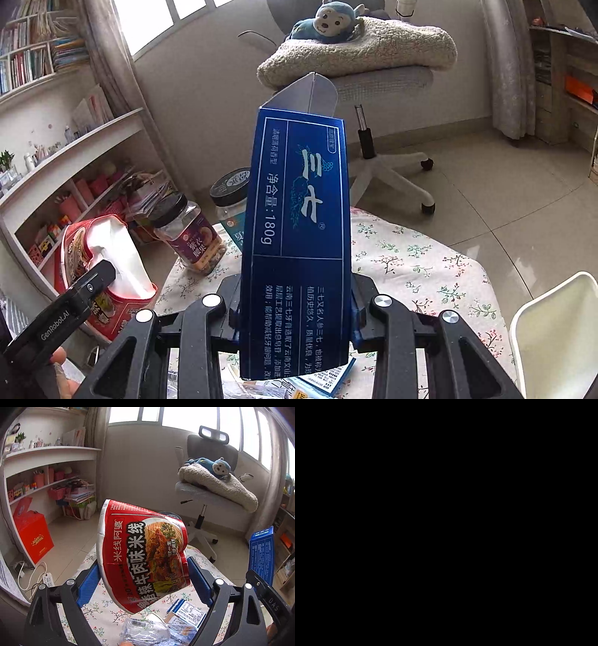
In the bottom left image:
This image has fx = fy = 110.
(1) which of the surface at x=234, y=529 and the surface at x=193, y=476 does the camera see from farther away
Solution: The surface at x=234, y=529.
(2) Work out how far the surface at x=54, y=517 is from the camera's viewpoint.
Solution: 102.1 cm.
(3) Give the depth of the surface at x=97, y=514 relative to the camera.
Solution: 121.8 cm.
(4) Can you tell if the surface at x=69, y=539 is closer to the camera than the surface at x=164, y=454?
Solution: Yes.
